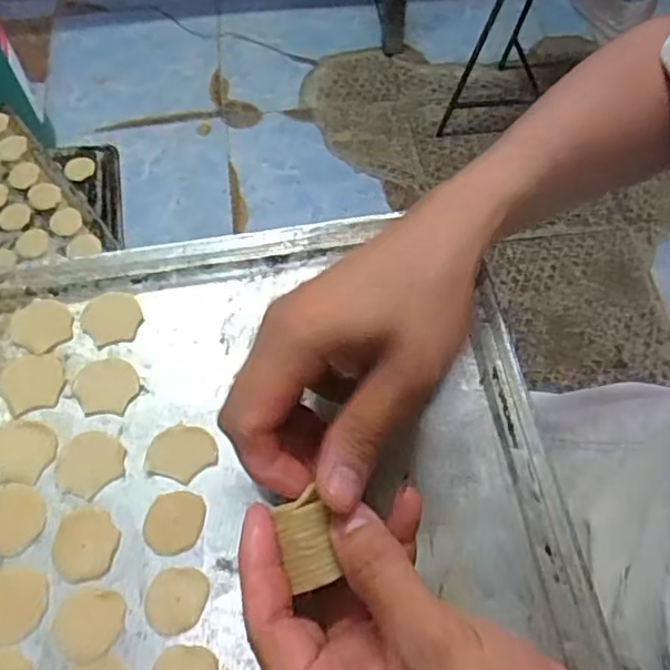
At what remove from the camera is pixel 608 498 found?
46.1 cm

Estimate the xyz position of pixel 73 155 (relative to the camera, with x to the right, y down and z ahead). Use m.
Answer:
(-0.273, -0.188, 0.687)

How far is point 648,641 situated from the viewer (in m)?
0.402

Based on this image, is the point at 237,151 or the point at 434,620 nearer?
the point at 434,620

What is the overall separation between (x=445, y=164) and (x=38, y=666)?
129.5 centimetres

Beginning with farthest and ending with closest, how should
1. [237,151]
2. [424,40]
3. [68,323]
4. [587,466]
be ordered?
1. [424,40]
2. [237,151]
3. [587,466]
4. [68,323]

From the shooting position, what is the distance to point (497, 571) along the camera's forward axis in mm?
336

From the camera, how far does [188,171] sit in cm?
143.0

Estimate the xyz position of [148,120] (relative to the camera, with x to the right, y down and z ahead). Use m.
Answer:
(-0.424, -0.488, 1.479)

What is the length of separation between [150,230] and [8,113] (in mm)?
699

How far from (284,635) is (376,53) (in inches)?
60.58

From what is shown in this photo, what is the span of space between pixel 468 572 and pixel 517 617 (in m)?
0.029

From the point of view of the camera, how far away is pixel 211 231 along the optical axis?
4.673 ft

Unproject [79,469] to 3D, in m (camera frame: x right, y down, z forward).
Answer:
(-0.132, 0.069, 0.354)

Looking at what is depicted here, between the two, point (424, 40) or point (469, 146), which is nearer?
point (469, 146)

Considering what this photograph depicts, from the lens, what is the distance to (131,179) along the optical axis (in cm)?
140.2

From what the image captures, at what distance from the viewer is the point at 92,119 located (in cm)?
146.4

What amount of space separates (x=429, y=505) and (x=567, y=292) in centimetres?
104.7

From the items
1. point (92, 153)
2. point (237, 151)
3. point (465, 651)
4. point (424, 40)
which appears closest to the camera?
point (465, 651)

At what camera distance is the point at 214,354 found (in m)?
0.381

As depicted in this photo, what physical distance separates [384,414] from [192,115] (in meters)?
1.361

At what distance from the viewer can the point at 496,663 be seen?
23.0 centimetres

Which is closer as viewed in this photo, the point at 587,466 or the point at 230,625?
the point at 230,625
